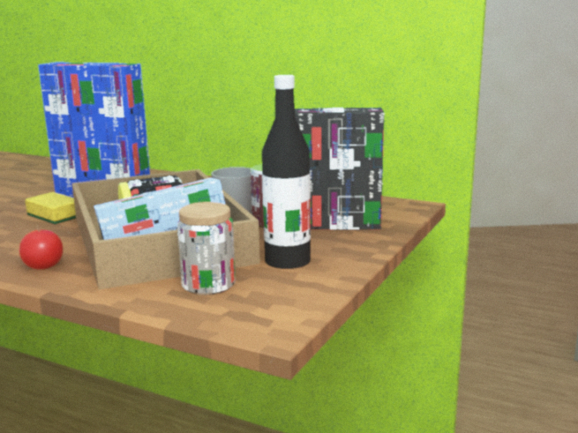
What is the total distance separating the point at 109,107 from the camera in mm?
1364

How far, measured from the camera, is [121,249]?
102.0 cm

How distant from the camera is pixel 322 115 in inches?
47.47

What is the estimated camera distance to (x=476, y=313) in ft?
9.196

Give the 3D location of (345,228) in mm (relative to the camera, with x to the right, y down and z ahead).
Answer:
(105, 23, 1269)

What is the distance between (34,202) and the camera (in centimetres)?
135.7

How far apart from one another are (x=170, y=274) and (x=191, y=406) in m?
1.250

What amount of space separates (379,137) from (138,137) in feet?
1.652

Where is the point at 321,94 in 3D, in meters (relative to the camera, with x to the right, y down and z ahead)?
(0.081, -0.301, 1.682)

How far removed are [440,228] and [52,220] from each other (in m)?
0.888

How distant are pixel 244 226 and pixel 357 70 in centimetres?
68.8

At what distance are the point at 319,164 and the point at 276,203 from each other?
0.203 metres

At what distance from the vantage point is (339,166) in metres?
1.233

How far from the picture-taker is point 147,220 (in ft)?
3.631

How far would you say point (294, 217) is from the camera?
1.066 meters

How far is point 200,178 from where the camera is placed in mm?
1383

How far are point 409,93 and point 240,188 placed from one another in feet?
1.660

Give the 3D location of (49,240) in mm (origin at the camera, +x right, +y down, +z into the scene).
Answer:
(-385, 38, 1084)
